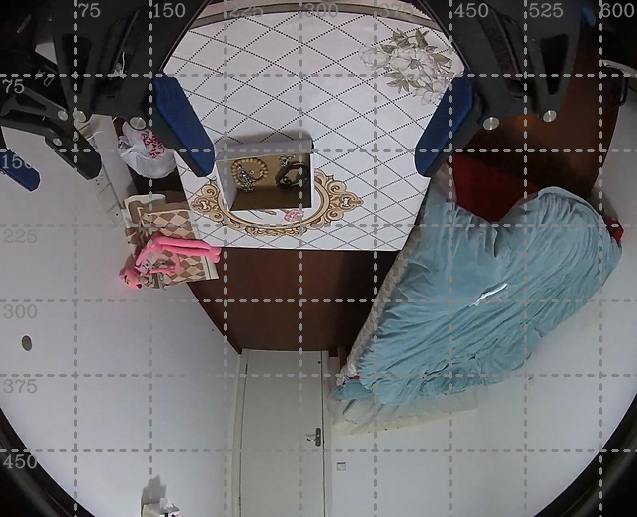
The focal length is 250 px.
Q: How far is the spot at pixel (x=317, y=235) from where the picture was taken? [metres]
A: 0.62 m
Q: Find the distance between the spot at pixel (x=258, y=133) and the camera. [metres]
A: 0.42 m
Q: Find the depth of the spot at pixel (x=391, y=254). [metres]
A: 1.34 m
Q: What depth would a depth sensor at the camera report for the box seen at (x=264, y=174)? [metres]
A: 0.48 m
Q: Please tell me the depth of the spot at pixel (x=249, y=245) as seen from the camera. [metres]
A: 0.64 m
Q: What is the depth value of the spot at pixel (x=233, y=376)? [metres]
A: 2.08 m
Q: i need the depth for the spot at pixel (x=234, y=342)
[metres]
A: 2.23 m
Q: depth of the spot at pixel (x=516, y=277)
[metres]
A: 0.51 m
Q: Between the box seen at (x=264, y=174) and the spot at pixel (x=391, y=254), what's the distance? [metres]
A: 1.03 m
